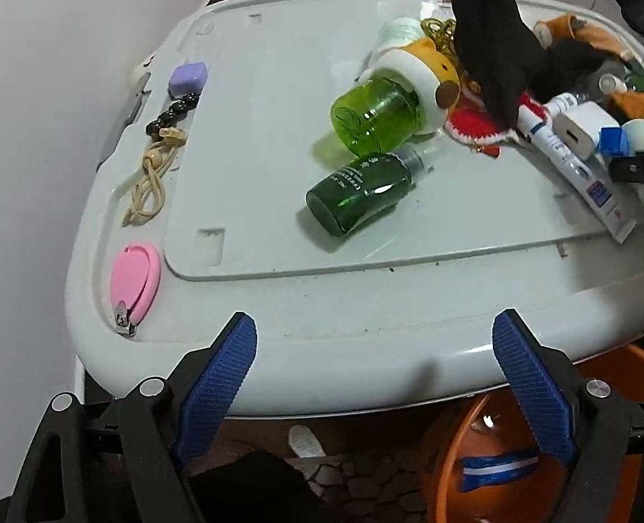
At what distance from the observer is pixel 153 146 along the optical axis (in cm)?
22.5

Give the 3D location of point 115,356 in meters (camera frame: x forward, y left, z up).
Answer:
(0.160, 0.111, -0.052)

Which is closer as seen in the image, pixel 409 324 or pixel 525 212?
pixel 409 324

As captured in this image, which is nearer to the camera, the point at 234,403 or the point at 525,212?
the point at 234,403

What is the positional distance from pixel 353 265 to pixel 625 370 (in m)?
0.266

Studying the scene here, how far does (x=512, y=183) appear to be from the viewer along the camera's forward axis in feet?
0.639

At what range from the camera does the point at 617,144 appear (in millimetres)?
164

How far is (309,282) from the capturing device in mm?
179

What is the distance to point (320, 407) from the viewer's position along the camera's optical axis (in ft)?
0.502

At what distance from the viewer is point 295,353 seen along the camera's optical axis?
15.9 centimetres

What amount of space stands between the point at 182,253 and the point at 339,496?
1.322 ft

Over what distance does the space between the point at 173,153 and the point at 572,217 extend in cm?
27.2

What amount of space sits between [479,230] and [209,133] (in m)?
0.193

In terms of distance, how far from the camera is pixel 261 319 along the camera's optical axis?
0.563ft

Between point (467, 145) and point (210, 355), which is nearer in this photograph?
point (210, 355)

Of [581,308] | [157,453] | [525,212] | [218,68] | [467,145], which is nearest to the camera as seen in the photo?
[157,453]

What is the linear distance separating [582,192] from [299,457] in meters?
0.460

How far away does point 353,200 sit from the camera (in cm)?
16.7

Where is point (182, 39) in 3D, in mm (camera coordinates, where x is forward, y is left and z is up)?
(305, 161, 231)

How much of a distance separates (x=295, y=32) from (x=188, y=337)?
0.292m

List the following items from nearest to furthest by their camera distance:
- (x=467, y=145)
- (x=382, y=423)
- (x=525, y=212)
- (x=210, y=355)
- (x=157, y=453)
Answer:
(x=157, y=453) < (x=210, y=355) < (x=525, y=212) < (x=467, y=145) < (x=382, y=423)

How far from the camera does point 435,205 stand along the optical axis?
7.57 inches

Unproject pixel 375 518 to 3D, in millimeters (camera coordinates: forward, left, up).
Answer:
(386, -57, -355)
